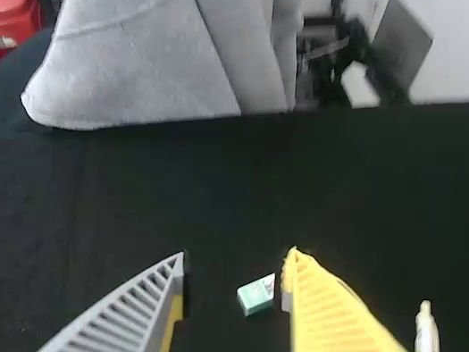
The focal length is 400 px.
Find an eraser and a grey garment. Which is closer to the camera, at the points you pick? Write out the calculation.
Eraser: pixel (255, 295), depth ≈ 28.8 cm
Grey garment: pixel (167, 28), depth ≈ 33.2 cm
Compare the depths: 28.8 < 33.2
Answer: eraser
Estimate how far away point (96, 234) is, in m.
0.324
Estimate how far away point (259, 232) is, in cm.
32.2
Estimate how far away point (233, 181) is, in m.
0.347
